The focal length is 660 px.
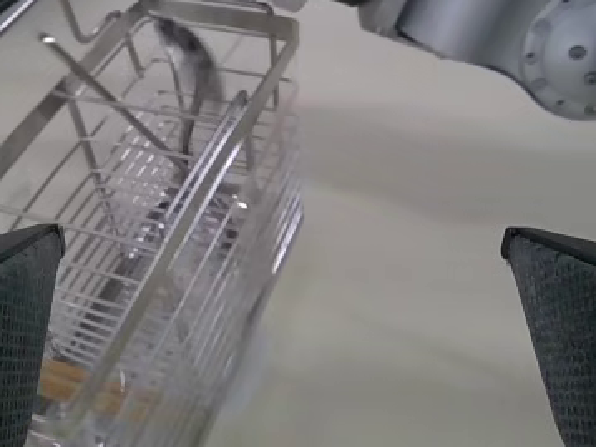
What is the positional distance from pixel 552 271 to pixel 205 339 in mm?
233

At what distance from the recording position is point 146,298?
0.198 meters

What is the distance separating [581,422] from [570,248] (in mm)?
22

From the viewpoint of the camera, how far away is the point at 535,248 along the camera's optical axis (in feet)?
0.328

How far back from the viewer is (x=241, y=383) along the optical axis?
33.4 cm

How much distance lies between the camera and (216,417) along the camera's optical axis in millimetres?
321

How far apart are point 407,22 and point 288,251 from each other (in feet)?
0.551

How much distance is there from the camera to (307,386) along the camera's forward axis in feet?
1.082

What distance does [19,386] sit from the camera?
0.081m

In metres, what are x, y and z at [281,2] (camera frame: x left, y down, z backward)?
(0.006, -0.080, -0.236)

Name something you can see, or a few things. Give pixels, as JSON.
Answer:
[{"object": "shiny metal spoon", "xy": [195, 87]}]

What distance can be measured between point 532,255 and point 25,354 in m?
0.073

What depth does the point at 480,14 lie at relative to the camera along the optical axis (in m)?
0.240

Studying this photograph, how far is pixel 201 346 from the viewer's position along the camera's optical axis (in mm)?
306

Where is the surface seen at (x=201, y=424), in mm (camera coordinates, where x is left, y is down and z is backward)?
(46, 96, -315)
